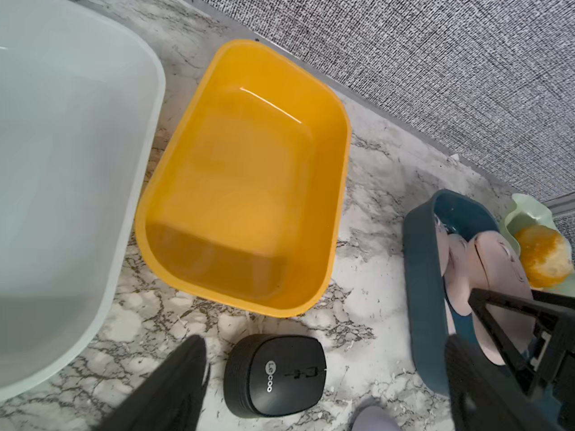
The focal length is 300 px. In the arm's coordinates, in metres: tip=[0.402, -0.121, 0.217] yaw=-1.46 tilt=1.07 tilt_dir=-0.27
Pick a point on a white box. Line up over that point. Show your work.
White box: at (19, 136)
Spot straight below the gripper: (181, 347)
Offset right in the picture ≈ -0.146 m
Offset up in the picture ≈ 0.135 m
Picture right, in the arm's axes = (cos(yaw), sin(yaw)) = (cos(-1.46), sin(-1.46)) = (0.111, -0.994)
Picture up, in the arm's axes = (-sin(yaw), cos(yaw)) = (0.994, 0.111)
Move = offset right × picture right + offset up × picture up = -0.146 × (0.111, -0.994) + 0.135 × (0.994, 0.111) = (0.118, 0.160) m
Goal = tip + move = (0.402, -0.121) + (0.118, 0.160) = (0.520, 0.039) m
Length of the move = √(0.118² + 0.160²) = 0.199 m
Lined up before moving (within 0.02 m)? 0.199 ≥ 0.02, so no
